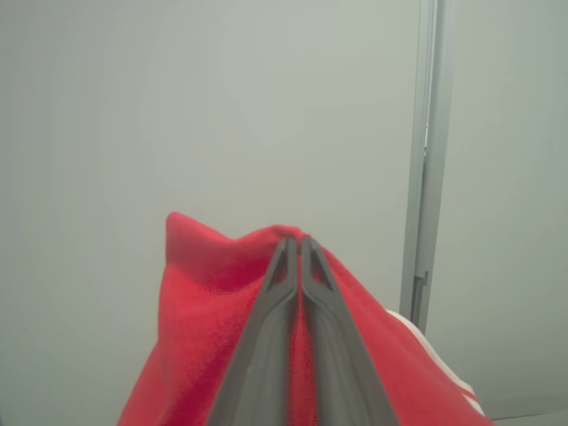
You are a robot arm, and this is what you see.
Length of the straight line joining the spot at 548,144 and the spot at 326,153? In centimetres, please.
48.1
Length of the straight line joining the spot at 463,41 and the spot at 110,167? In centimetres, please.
71.9
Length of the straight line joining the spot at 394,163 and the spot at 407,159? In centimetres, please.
2.9
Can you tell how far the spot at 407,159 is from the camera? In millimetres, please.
582
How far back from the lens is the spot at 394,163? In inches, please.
22.9
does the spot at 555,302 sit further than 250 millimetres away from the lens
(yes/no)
Yes
